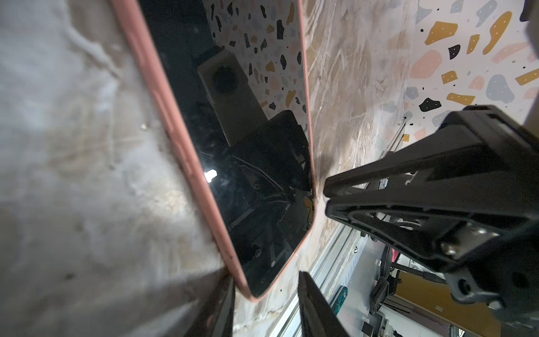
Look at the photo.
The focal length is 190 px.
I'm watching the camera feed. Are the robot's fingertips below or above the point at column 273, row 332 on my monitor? Above
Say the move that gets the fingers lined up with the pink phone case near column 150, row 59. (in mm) Left 30 millimetres, then up 91 millimetres
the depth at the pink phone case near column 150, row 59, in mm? 51 millimetres
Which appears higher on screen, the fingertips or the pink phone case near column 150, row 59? The pink phone case near column 150, row 59
